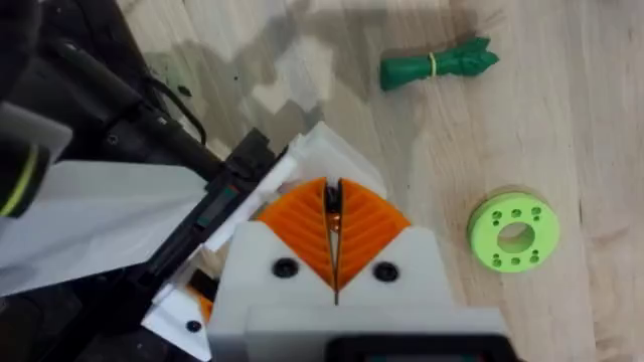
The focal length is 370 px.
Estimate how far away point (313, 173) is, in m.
0.186
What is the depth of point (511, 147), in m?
0.369
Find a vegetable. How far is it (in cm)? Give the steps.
Location: (438, 64)
Edge pixels: (379, 78), (491, 52)
Apparent size = sqrt((491 - 379)**2 + (78 - 52)**2) = 115 px
Real size ~ 9.6 cm
Depth = focal length * real size / apparent size = 370 * 9.6 / 115 = 30.9 cm
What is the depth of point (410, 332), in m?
0.095
